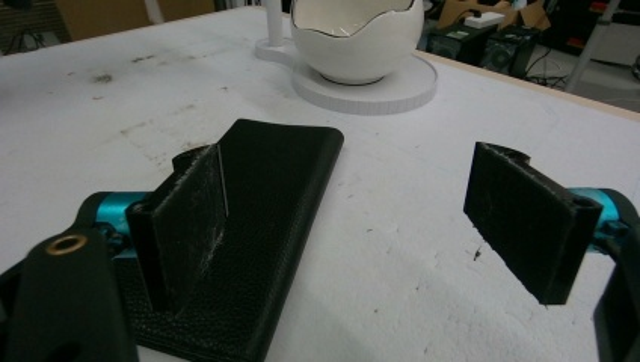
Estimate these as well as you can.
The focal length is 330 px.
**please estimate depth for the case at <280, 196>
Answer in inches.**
8.2 in

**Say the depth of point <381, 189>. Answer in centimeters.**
24.2 cm

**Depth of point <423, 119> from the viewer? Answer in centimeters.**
31.8 cm

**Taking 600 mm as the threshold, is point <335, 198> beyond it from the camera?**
no

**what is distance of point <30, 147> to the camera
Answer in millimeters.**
286 mm

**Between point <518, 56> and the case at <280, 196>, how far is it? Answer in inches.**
66.2 in

